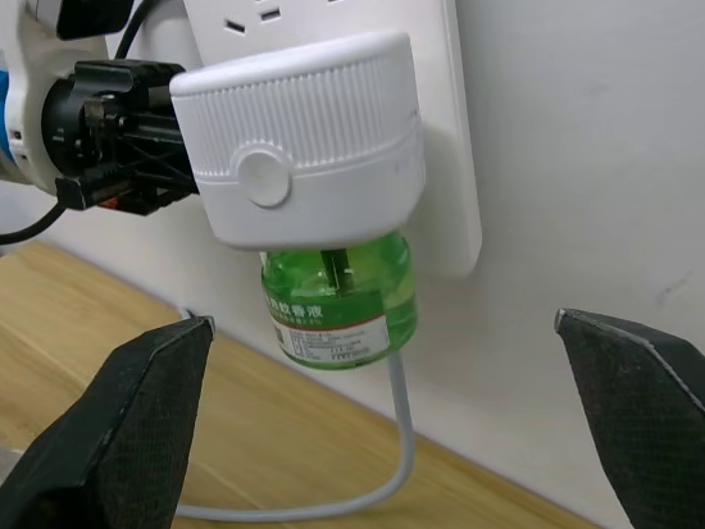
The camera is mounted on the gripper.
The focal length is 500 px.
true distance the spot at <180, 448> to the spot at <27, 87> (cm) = 17.4
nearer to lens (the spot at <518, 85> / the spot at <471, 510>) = spot at <518, 85>
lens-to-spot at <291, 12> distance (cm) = 17.6
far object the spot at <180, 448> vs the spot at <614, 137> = spot at <614, 137>
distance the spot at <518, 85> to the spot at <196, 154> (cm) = 12.7
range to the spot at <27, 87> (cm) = 18.8
